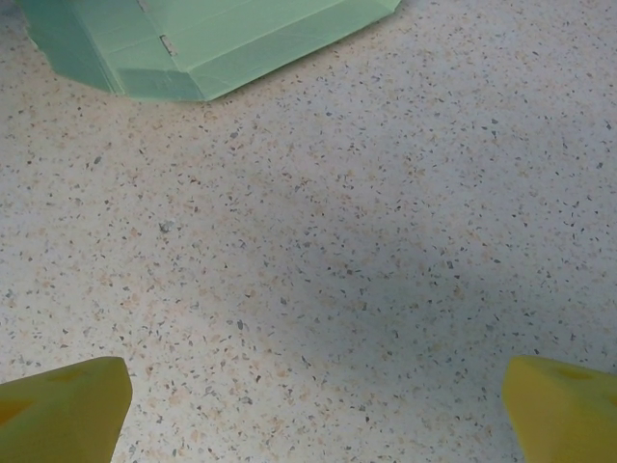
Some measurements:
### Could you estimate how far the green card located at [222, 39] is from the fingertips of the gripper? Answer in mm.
250 millimetres

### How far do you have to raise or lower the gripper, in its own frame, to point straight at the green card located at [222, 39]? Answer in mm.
up: 79 millimetres

